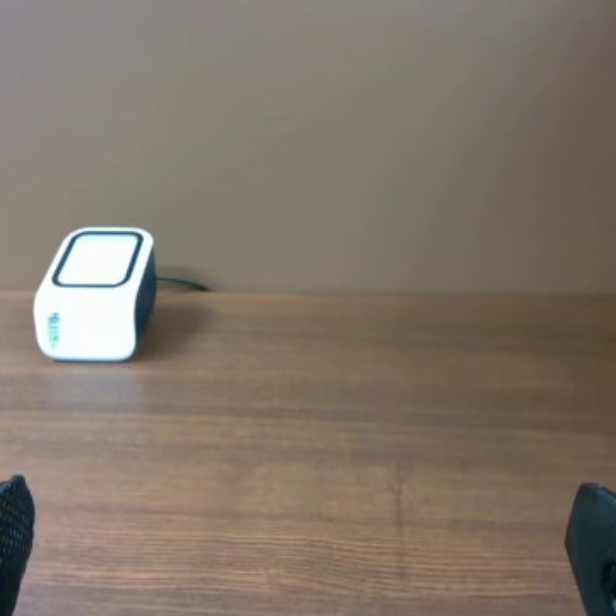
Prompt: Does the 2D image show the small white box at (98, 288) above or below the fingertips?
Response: above

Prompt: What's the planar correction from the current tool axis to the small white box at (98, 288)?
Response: 0.181 meters to the left and 0.118 meters down

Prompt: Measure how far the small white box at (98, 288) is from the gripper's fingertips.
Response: about 0.435 meters

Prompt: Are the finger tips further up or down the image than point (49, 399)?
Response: down

